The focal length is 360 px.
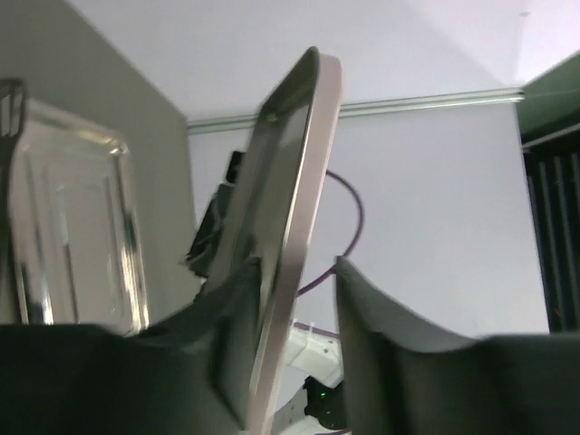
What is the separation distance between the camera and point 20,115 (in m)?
0.34

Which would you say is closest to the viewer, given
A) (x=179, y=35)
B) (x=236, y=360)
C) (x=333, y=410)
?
(x=236, y=360)

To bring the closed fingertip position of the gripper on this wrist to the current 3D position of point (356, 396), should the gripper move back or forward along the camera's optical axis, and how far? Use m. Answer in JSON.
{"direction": "back", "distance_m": 0.060}

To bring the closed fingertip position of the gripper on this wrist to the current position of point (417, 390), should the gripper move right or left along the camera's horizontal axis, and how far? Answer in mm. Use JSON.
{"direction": "right", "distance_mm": 18}

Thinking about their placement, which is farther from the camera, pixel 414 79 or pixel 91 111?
pixel 414 79

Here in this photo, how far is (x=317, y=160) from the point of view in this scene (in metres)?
0.14

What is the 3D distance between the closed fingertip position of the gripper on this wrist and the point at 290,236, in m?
0.02

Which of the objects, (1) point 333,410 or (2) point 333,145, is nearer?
(1) point 333,410

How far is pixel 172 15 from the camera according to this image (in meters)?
0.53

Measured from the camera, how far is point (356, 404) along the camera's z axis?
89 mm

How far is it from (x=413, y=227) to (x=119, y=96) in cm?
76.3

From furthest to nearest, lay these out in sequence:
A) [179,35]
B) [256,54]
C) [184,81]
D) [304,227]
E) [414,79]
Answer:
[414,79] → [184,81] → [256,54] → [179,35] → [304,227]

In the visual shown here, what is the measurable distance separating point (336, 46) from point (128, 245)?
0.51 meters

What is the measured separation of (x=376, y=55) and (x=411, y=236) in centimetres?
48.4

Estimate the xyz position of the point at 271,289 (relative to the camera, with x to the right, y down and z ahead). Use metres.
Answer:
(-0.009, 0.027, 0.133)

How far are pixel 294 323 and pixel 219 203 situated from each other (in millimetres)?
244

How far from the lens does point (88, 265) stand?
453 millimetres

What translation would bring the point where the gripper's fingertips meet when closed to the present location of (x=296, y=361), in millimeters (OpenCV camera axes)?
(2, 187, 361)

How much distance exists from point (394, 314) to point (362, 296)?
0.043 ft

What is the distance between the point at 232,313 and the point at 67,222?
0.42 m

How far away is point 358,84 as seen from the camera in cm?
85.7

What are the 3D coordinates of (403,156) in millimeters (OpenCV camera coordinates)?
(302, -171, 979)

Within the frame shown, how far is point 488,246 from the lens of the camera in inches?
37.65

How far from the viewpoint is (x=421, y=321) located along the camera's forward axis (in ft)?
0.27

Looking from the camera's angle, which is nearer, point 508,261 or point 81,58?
point 81,58

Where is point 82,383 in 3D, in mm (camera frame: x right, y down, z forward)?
(-20, 16, 34)

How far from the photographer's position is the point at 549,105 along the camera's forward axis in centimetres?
211.7
